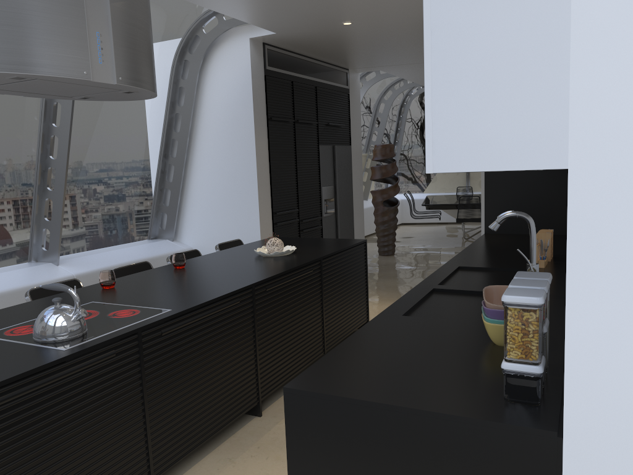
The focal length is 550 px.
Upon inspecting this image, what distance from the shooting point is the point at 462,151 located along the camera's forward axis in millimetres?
1404

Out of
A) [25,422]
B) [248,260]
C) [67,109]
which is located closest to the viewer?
[25,422]

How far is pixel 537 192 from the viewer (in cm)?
481

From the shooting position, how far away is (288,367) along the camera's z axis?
3762mm

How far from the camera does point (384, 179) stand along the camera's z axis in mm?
9236

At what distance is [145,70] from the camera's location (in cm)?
261

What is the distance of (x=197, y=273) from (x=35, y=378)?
1.72 m

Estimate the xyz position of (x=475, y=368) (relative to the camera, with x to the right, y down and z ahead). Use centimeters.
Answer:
(53, 44, 184)

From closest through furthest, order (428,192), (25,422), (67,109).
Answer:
1. (25,422)
2. (67,109)
3. (428,192)

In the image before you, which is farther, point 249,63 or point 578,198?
point 249,63

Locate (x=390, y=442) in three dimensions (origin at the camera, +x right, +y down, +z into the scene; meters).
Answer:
(0.22, 0.60, 1.61)

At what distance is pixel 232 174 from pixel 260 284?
9.69 ft

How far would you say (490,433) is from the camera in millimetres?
1472

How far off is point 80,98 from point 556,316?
2.51m

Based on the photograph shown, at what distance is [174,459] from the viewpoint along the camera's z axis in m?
2.74

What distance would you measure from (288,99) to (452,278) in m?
3.88

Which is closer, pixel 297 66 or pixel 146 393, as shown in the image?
pixel 146 393

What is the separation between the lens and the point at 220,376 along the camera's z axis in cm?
306

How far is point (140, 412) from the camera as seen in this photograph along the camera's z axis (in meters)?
2.52

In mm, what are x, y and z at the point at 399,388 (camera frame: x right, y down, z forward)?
(258, 469, 1701)

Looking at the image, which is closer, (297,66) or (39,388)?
(39,388)

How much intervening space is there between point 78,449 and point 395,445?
1360 mm

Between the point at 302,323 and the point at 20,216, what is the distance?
2.95 m
